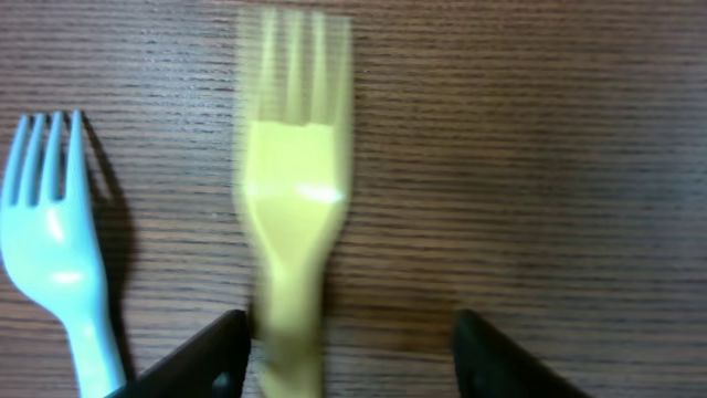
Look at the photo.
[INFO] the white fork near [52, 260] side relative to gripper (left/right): Left.
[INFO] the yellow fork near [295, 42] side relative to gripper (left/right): Left.
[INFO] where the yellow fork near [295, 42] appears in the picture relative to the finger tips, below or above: Above.
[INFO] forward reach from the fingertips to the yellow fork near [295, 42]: 27 mm.
